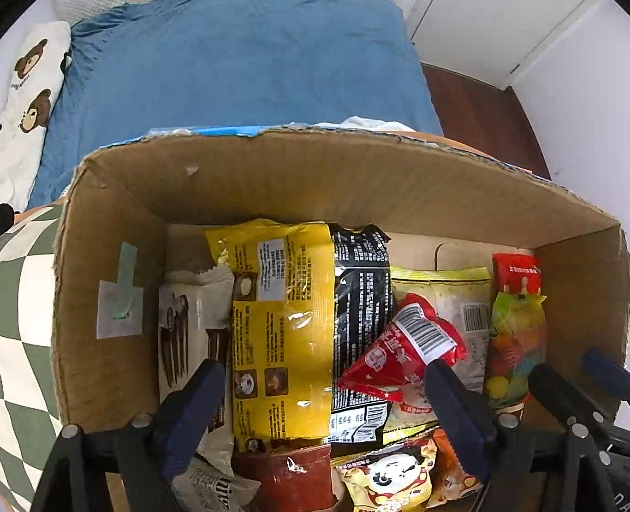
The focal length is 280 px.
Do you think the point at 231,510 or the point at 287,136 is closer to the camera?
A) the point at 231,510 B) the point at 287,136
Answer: B
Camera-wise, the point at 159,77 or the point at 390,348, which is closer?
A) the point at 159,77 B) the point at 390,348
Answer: B
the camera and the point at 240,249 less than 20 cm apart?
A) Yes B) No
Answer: A
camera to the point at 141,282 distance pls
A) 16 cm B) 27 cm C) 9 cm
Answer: A
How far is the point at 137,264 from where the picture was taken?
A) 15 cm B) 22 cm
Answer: A
